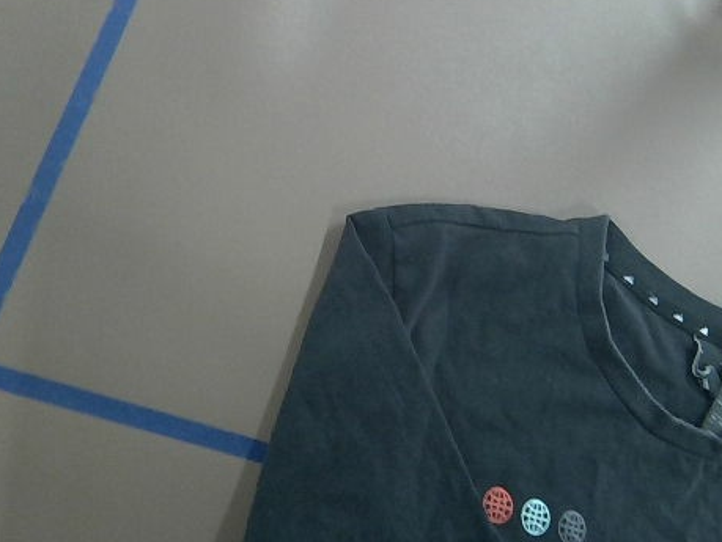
Question: Which one is more distant from the lens: the surface at (642, 197) or the surface at (35, 423)? Use a full sentence.
Answer: In this photo, of the surface at (642, 197) and the surface at (35, 423), the more distant one is the surface at (642, 197).

Question: The surface at (570, 211) is how far from the camera? Use a full sentence.
Answer: The camera sees the surface at (570, 211) at a depth of 44.1 centimetres.

Question: From the camera's point of view, which is nearer: the surface at (629, 296) or the surface at (277, 525)? Use a full sentence.
Answer: Depth-wise, of the surface at (629, 296) and the surface at (277, 525), the nearer is the surface at (277, 525).

Question: Find which of the surface at (326, 435) and the surface at (677, 274) lies farther from the camera. Use a full sentence.
Answer: Of the two, the surface at (326, 435) and the surface at (677, 274), the farther is the surface at (677, 274).

Question: Based on this photo, what's the distance between the surface at (642, 197) and the surface at (677, 274)? Use a full sentence.
Answer: distance from the surface at (642, 197) to the surface at (677, 274) is roughly 5.3 centimetres

